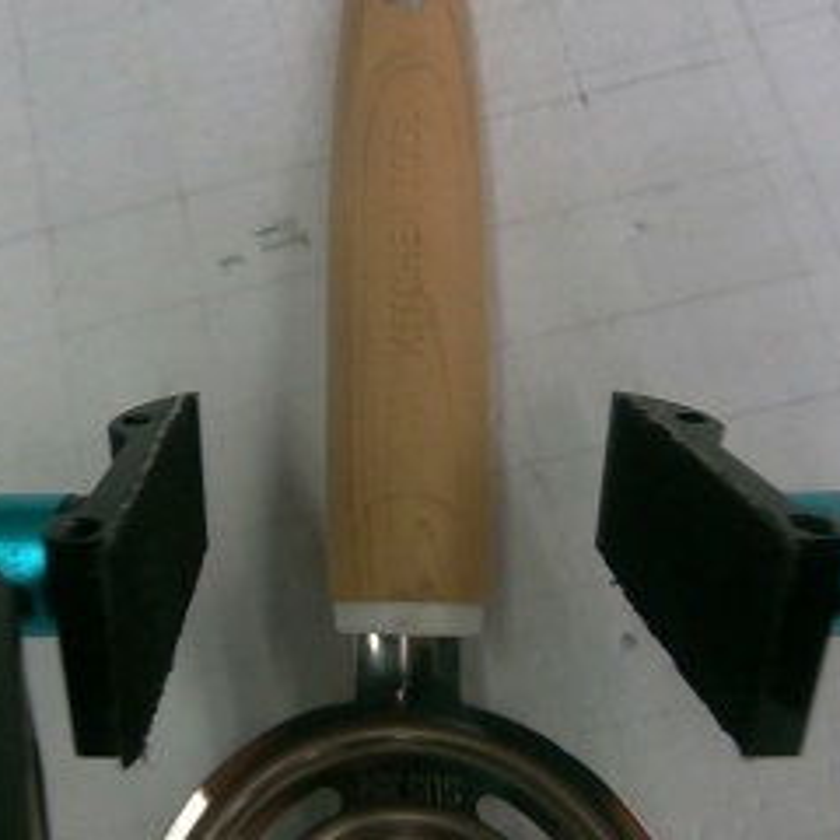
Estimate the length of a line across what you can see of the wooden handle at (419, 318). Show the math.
Physical size: about 2.1 cm
Endpoints: (330, 318), (484, 318)
Size in pixels = 484 - 330 = 154 px
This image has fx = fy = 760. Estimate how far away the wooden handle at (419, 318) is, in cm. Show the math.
Depth = focal length * physical size / size in pixels = 760 * 2.1 / 154 = 10.4 cm
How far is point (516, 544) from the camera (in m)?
0.12
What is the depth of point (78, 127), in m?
0.14
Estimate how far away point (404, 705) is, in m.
0.08
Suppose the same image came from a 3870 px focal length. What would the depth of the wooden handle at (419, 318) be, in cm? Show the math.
Depth = focal length * physical size / size in pixels = 3870 * 2.1 / 154 = 52.8 cm
